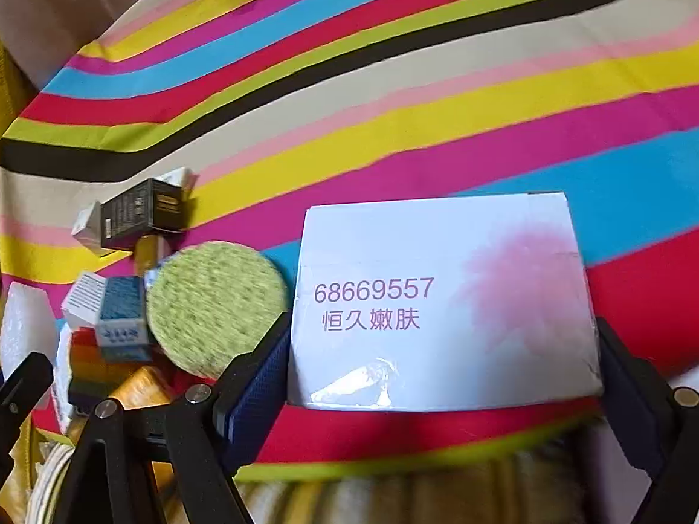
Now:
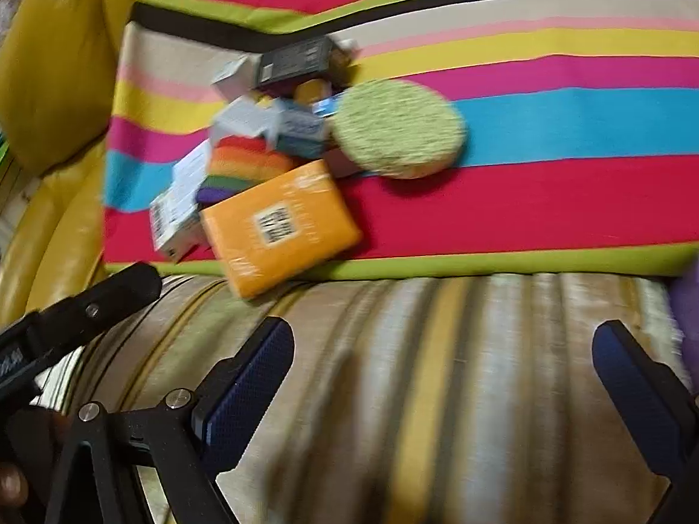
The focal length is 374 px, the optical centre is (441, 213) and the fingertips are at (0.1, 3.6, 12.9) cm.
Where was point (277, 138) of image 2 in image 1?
[104, 351]
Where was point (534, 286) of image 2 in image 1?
[382, 502]
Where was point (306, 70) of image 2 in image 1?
[137, 226]
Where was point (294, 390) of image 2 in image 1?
out of view
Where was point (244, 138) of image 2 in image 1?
[91, 332]
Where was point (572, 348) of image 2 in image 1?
out of view
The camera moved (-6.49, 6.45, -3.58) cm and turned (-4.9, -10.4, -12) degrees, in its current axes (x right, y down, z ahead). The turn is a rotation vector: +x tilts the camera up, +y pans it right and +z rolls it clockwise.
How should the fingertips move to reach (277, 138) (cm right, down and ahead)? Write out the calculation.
Same point in image 1: (104, 351)
Lens distortion: too large to triangulate
Estimated depth ≈ 18.8 cm
Right of the camera ≈ -9.0 cm
Down from the camera ≈ -4.1 cm
Offset = (right, down, depth) - fingertips = (-9.0, -4.1, 18.8) - (0.1, 3.6, 12.9) = (-9.1, -7.7, 5.9) cm
Between the fingers? no
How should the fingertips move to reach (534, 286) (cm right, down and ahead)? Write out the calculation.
Same point in image 1: (382, 502)
Lens distortion: too large to triangulate
Estimated depth ≈ 16.0 cm
Right of the camera = (x - centre x) · depth / focal length = (534 - 441) · 16.0 / 374 = 4.0 cm
Down from the camera = (y - centre y) · depth / focal length = (286 - 213) · 16.0 / 374 = 3.1 cm
Offset = (right, down, depth) - fingertips = (4.0, 3.1, 16.0) - (0.1, 3.6, 12.9) = (3.9, -0.5, 3.1) cm
Between the fingers? no
